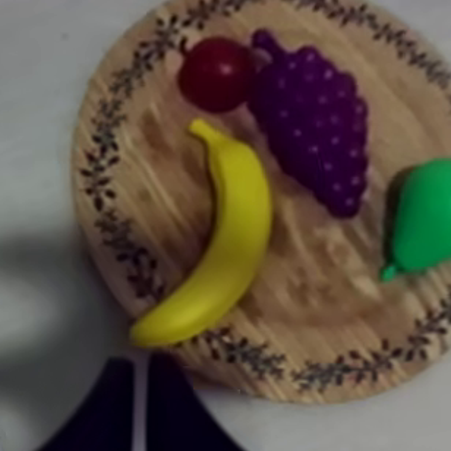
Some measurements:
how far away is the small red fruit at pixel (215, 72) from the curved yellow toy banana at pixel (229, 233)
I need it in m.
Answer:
~0.102 m
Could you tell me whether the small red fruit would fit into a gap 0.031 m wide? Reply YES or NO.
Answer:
NO
